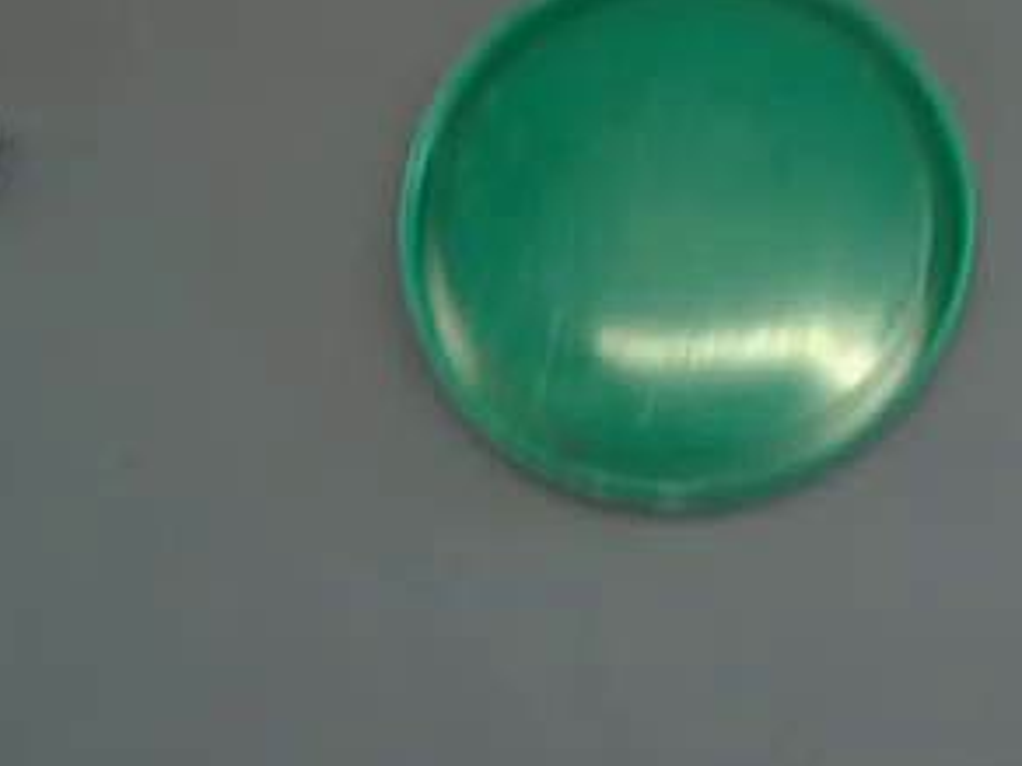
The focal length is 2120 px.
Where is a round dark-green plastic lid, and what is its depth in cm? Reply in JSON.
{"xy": [687, 190], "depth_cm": 33.1}
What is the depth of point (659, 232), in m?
0.330
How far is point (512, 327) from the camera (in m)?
0.328
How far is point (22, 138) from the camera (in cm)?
34.6
